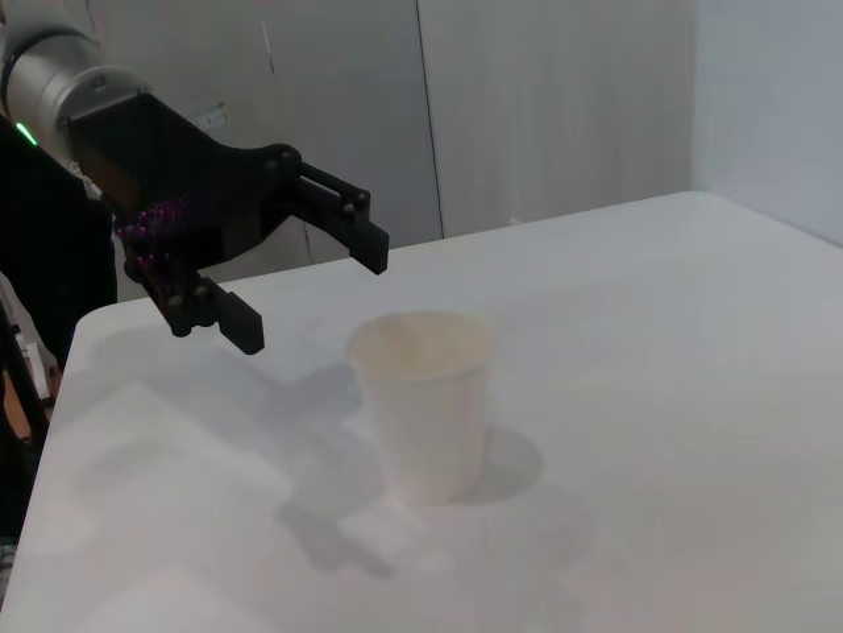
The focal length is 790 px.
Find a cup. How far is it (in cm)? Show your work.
Location: (424, 397)
Endpoints: (419, 311), (419, 501)
Apparent span = 501 - 311 = 190 px
Actual span ≈ 9.9 cm
Distance from the camera = focal length * actual span / apparent span = 790 * 9.9 / 190 = 41.2 cm
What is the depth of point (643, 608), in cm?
34.8
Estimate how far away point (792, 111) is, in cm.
68.1
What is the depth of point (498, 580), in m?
0.369
